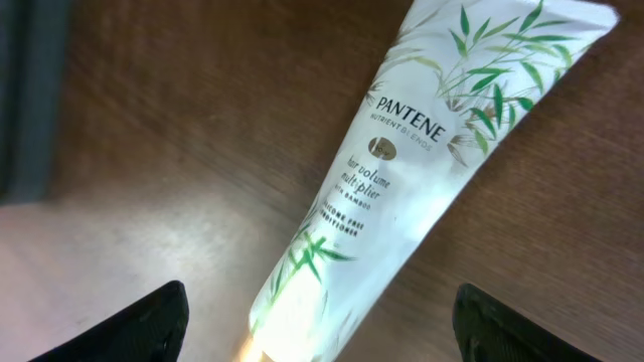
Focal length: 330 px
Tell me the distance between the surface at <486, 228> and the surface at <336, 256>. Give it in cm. 7 centimetres
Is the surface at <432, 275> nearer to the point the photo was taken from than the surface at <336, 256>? no
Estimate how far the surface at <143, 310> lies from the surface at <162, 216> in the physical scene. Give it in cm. 18 centimetres
